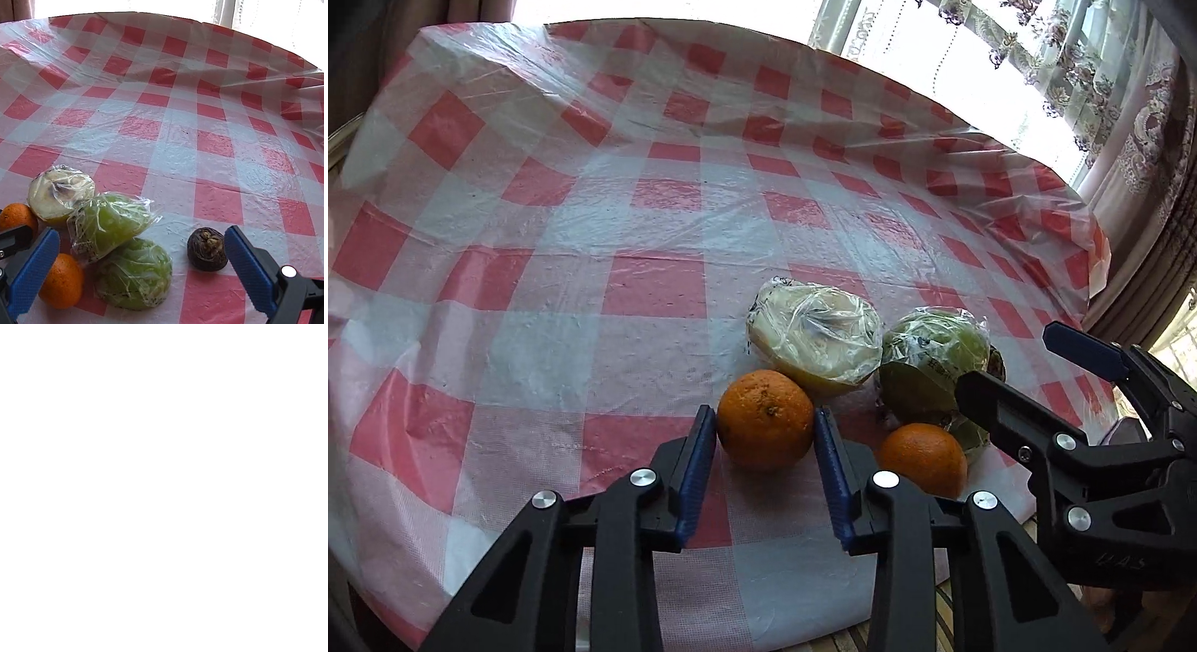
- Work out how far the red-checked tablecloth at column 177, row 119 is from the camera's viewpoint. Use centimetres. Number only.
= 34.3
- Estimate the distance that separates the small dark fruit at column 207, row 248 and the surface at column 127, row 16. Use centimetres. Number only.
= 56.3
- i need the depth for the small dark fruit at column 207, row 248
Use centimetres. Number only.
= 15.5
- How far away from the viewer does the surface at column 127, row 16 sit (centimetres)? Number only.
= 45.3
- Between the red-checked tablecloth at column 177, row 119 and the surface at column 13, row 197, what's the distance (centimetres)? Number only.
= 26.9
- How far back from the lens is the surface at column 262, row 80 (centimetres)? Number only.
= 45.9
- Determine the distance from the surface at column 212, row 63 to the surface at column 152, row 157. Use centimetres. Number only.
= 35.4
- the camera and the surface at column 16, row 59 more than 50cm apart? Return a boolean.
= false
